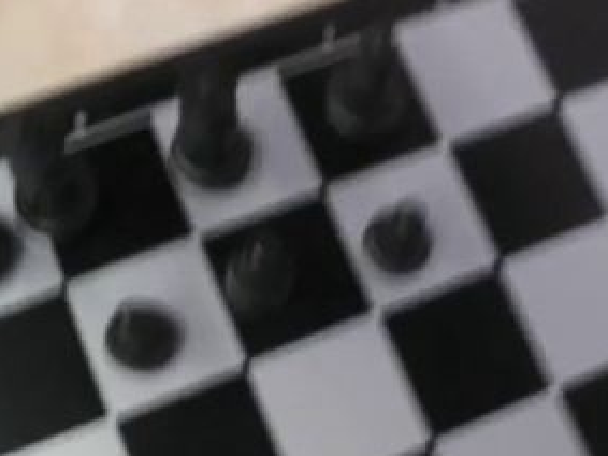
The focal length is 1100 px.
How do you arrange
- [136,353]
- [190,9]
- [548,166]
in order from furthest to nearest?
1. [190,9]
2. [548,166]
3. [136,353]

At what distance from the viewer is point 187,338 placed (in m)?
0.244

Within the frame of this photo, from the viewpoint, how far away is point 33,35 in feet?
0.921

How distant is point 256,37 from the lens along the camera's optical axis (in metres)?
0.266

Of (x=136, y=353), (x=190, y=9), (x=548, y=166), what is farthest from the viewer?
(x=190, y=9)

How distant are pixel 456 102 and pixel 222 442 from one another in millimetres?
98

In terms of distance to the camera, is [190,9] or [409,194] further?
[190,9]

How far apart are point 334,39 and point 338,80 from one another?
0.049 ft

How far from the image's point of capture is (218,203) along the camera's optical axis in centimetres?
25.3

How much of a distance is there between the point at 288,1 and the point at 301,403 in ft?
0.358

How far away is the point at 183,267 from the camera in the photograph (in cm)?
24.8

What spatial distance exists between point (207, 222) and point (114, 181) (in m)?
0.024

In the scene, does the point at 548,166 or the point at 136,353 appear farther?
the point at 548,166

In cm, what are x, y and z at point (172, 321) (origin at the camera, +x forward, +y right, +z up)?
(24.5, -2.9, -2.1)

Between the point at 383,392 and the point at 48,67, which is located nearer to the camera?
the point at 383,392

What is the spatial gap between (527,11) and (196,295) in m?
0.110

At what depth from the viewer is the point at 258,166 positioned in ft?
0.842

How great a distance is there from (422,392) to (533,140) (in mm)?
68

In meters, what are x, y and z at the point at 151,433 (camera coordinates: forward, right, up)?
(0.238, -0.033, -0.045)

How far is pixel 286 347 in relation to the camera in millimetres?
245

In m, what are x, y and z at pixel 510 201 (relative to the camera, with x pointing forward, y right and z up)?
(0.258, 0.049, 0.006)

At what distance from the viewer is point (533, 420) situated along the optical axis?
0.243 meters

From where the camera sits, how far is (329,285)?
249 millimetres
